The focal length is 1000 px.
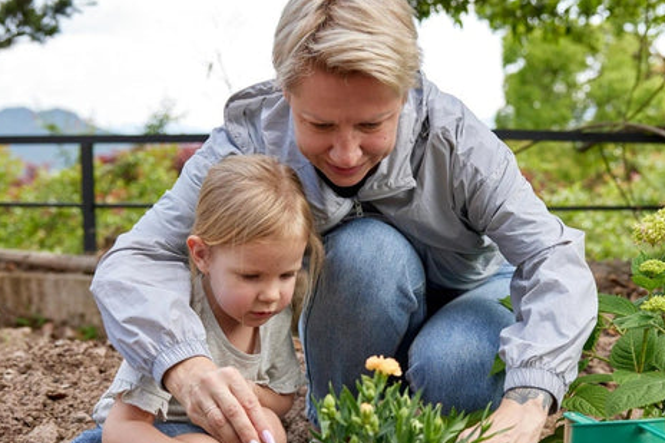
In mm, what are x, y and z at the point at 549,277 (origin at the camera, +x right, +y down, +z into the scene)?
(381, 98, 1746)

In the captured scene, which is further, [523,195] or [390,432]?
[523,195]

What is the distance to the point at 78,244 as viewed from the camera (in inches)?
236

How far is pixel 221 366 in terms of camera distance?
196 centimetres

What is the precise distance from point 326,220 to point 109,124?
15.4 ft

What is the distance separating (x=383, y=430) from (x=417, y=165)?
2.28 feet

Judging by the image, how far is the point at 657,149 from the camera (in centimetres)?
832

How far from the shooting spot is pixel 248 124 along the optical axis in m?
2.06

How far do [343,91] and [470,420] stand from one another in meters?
0.57

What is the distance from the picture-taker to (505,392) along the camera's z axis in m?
1.65

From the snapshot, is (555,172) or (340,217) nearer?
(340,217)

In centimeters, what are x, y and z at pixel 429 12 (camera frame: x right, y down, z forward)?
(41, -89, 432)

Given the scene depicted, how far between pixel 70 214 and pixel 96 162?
0.38 m

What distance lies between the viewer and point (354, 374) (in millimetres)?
2122

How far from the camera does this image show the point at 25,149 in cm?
710

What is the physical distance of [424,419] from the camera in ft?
4.59

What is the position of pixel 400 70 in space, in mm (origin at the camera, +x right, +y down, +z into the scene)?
(113, -249, 1679)

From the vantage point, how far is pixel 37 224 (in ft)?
20.4

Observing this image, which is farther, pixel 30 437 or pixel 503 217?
pixel 30 437

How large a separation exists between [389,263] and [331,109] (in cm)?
44

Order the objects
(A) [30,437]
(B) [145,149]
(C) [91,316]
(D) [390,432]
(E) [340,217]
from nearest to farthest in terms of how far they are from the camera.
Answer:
(D) [390,432] → (E) [340,217] → (A) [30,437] → (C) [91,316] → (B) [145,149]

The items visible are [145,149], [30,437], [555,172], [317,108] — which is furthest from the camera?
[555,172]

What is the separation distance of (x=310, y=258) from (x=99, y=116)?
4754 mm
